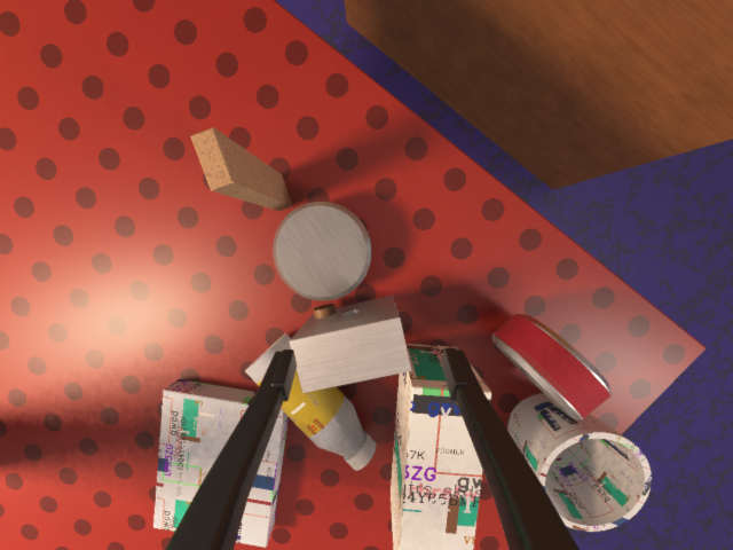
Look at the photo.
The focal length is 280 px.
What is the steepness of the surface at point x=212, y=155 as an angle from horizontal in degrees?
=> 0°
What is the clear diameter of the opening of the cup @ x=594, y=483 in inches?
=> 3.0 inches
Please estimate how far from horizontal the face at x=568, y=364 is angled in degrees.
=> 23°
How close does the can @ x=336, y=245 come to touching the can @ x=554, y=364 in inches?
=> 4.8 inches
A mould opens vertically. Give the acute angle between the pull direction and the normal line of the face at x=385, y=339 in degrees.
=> 0°
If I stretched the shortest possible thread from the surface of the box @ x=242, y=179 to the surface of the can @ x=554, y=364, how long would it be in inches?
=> 8.4 inches
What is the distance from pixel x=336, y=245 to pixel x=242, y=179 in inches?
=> 3.5 inches
